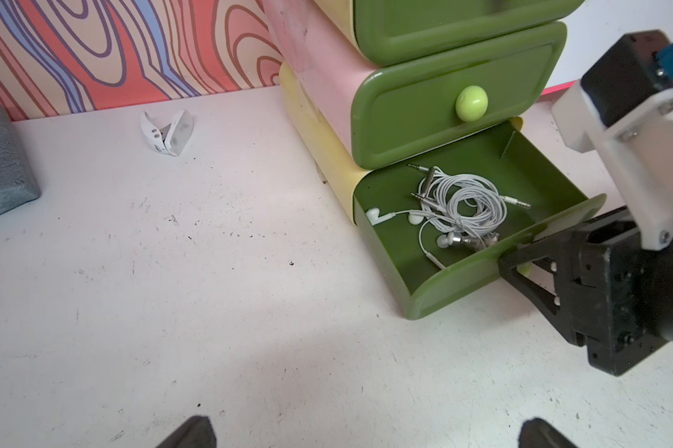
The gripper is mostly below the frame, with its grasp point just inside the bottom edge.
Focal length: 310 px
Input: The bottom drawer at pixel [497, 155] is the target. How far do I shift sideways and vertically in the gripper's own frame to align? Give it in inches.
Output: 5.7 in right, 1.3 in up
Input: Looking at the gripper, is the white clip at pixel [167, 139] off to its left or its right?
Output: left
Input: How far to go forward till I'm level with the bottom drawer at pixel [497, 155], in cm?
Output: approximately 30.6 cm
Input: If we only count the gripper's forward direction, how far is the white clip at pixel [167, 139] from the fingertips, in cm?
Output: approximately 30.1 cm
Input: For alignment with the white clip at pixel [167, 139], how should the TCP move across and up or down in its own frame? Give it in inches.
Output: 9.1 in left, 1.9 in up
